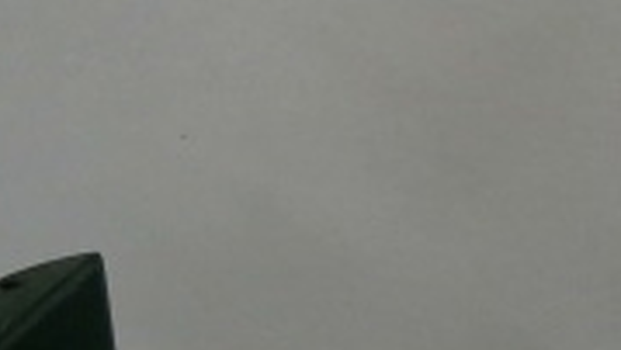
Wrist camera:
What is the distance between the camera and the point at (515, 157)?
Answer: Roughly 171 mm.
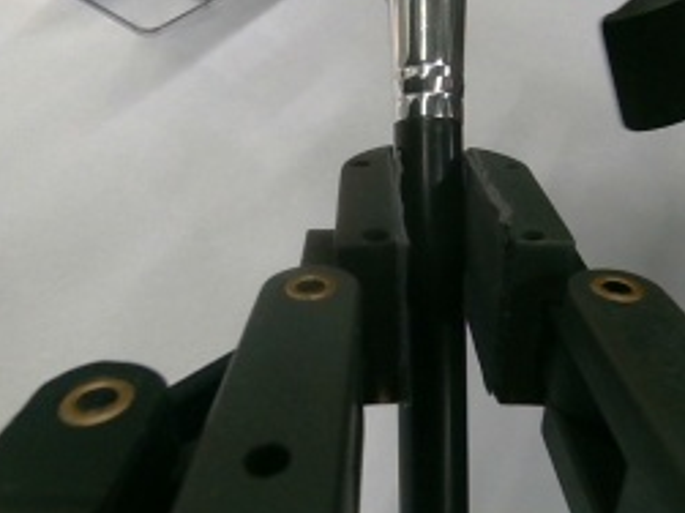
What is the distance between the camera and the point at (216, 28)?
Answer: Roughly 310 mm.
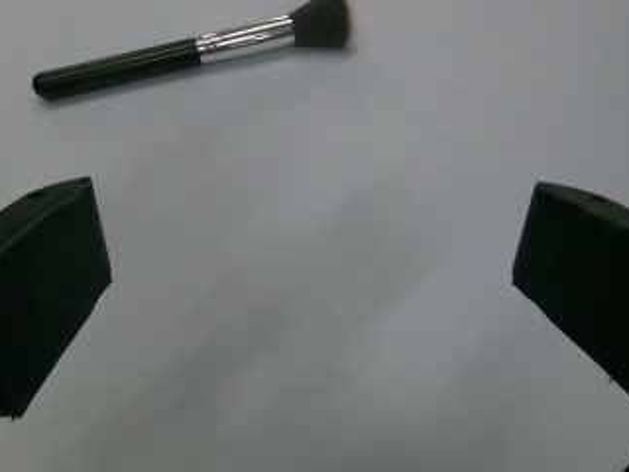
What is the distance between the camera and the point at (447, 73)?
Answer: Roughly 209 mm.
